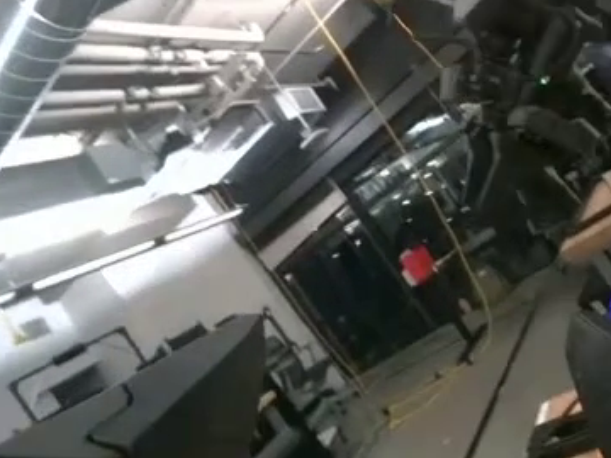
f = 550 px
Depth to the surface at (9,146), please. -> 3.00 meters
Work out whether the surface at (19,277) or the surface at (209,443) is the more distant one. -> the surface at (19,277)
Say the depth of the surface at (343,207). -> 5.22 meters
Depth of the surface at (316,372) from the viewer? -> 5.22 meters
